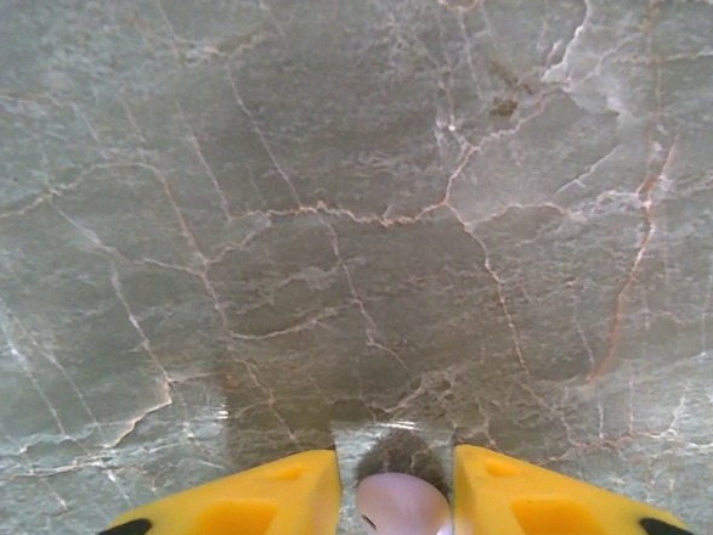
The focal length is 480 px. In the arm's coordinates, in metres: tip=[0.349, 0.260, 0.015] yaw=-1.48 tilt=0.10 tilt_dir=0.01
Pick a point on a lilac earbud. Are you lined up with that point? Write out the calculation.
Lilac earbud: at (400, 512)
Going straight down, the gripper lands at: (394, 466)
Error right in the picture ≈ 0.002 m
Error up in the picture ≈ -0.005 m
Picture right, in the arm's axes = (cos(yaw), sin(yaw)) = (cos(-1.48), sin(-1.48)) = (0.091, -0.996)
Picture up, in the arm's axes = (-sin(yaw), cos(yaw)) = (0.996, 0.091)
Move = error right * picture right + error up * picture up = 0.002 * (0.091, -0.996) + (-0.005) * (0.996, 0.091) = (-0.005, -0.002) m
New position = tip + move = (0.349, 0.260) + (-0.005, -0.002) = (0.344, 0.258) m
Length of the move = sqrt((-0.005)^2 + (-0.002)^2) = 0.005 m
Lined up (within 0.02 m)? 0.005 < 0.02, so yes
